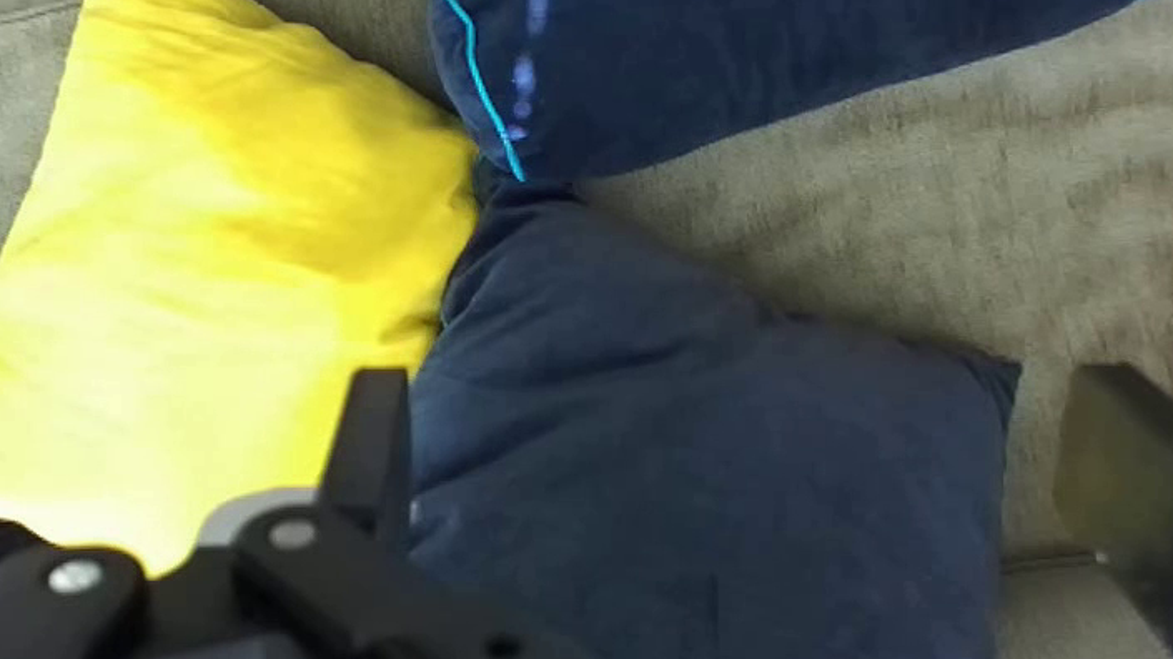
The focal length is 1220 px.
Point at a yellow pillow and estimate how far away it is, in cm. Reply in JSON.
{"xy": [243, 225], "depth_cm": 73.6}
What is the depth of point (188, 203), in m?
0.740
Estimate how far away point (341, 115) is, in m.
0.759
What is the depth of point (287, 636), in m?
0.107
